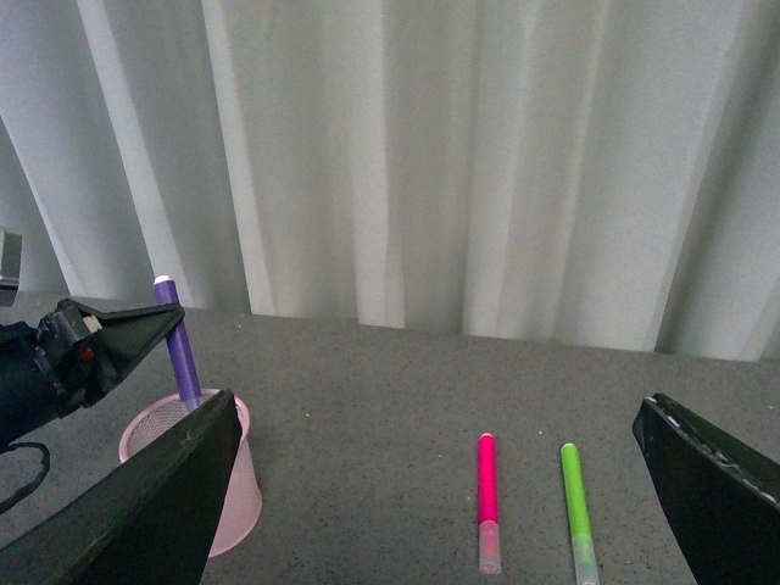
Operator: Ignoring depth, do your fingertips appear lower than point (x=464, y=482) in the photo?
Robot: No.
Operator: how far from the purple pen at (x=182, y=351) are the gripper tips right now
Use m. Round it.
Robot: Approx. 0.29 meters.
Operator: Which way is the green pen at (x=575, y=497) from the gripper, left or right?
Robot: Right.
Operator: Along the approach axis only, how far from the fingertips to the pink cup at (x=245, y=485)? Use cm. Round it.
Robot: Approx. 18 centimeters.
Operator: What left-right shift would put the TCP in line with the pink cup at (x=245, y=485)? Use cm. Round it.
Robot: 12 centimeters left.
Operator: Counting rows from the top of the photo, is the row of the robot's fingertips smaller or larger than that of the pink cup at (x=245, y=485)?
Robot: Smaller.
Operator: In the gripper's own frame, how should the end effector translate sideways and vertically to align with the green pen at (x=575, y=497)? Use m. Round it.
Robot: 0.15 meters right; 0.27 meters down.
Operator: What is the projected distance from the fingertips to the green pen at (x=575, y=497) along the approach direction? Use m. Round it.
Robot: Approx. 0.19 meters.
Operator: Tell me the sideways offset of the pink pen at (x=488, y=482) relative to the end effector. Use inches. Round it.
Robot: 3 inches right.
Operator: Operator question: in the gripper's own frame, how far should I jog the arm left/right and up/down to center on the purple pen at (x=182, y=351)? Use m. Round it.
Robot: 0.16 meters left; 0.14 meters down.
